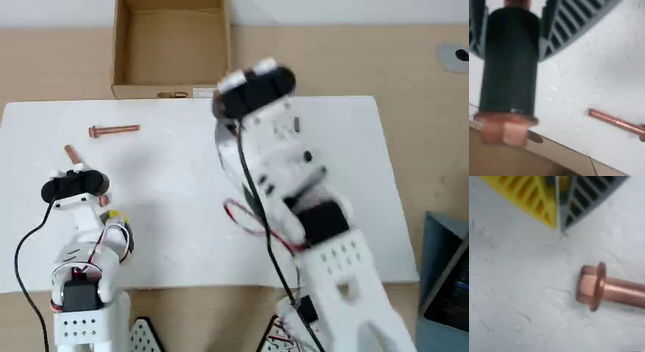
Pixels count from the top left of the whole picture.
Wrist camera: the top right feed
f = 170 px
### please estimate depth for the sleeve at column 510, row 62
The sleeve at column 510, row 62 sits about 10.0 cm away.

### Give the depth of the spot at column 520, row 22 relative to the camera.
I'd say 10.7 cm.

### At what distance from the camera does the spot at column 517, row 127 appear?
9.6 cm or so.

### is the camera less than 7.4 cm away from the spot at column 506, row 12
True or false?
false

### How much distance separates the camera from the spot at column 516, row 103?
The camera is 9.6 cm from the spot at column 516, row 103.

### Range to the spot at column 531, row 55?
10.9 cm.

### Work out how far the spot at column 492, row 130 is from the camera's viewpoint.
It's roughly 9.4 cm from the lens.

